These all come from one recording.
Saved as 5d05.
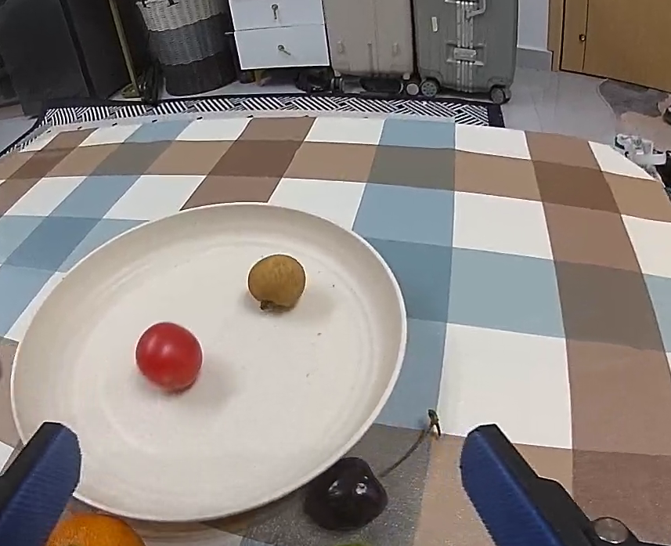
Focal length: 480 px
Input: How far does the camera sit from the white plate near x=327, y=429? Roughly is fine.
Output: Around 22 cm
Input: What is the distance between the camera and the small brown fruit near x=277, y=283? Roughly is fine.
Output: Around 27 cm
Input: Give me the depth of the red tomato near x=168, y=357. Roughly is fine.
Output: Around 23 cm
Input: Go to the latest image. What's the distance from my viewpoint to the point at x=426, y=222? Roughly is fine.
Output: Around 35 cm
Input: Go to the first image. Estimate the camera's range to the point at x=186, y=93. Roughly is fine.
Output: Around 203 cm
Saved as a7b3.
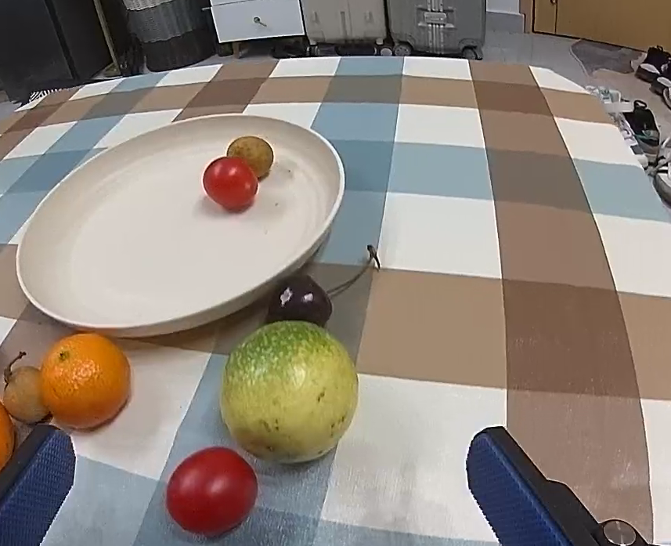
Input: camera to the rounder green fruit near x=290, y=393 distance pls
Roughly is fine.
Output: Around 16 cm
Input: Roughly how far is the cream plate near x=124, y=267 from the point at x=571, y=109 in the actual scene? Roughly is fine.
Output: Around 42 cm
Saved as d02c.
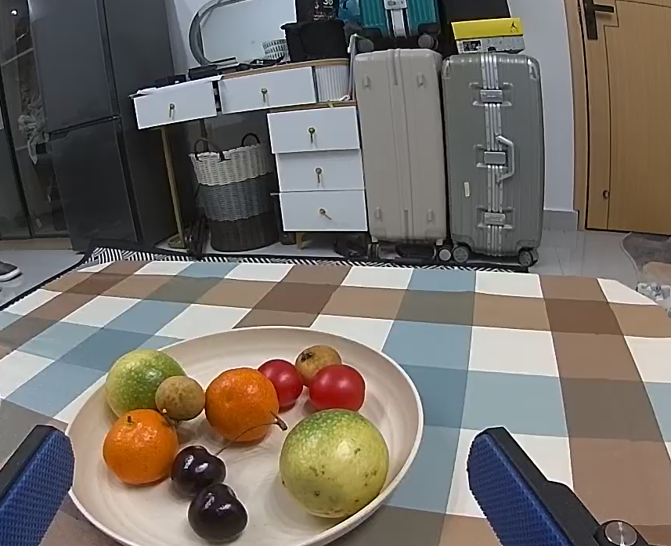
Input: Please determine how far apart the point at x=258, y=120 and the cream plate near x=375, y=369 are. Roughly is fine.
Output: Around 214 cm
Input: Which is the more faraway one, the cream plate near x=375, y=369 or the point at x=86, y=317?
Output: The point at x=86, y=317
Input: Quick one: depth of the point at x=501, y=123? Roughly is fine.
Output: Around 167 cm
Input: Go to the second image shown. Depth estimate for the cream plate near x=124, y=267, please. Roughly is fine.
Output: Around 29 cm
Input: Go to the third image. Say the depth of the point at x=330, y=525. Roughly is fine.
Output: Around 22 cm
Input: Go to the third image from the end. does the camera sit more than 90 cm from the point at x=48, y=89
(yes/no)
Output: Yes
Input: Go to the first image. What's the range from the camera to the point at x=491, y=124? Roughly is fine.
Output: Around 161 cm
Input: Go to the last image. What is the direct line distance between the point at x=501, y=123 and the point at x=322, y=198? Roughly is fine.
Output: Around 82 cm
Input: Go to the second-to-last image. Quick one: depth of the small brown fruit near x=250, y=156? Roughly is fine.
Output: Around 32 cm
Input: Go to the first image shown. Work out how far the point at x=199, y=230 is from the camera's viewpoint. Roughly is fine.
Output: Around 32 cm
